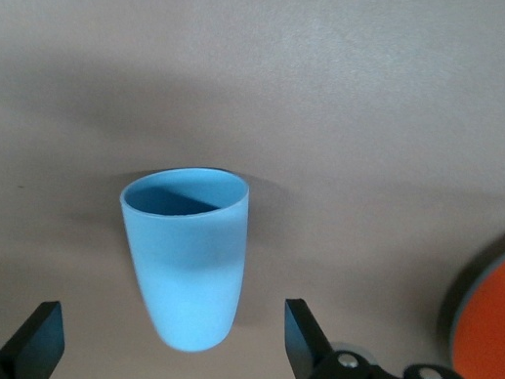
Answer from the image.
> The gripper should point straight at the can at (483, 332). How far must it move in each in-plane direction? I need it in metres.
Right: 0.194 m, down: 0.052 m
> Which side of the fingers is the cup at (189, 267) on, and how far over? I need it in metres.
Right: 0.005 m
